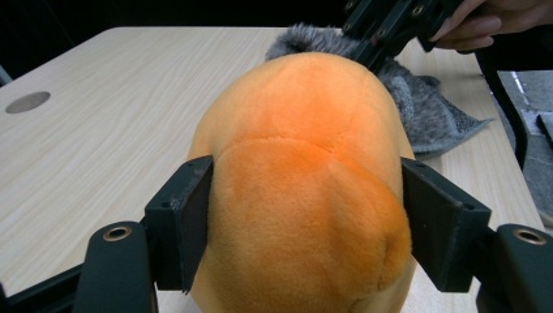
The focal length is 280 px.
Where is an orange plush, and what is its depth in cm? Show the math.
Pixel: (300, 133)
Edge pixels: (213, 183), (401, 181)
Size in pixels = √((401 − 213)² + (183 − 181)²) = 188 px
Actual size ≈ 5.7 cm
Depth = focal length × actual size / size in pixels = 280 × 5.7 / 188 = 8.5 cm
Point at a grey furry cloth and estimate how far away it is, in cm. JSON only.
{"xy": [438, 127], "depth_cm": 21.1}
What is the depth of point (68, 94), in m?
0.36
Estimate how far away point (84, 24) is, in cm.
119.4
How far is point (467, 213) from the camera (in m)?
0.07
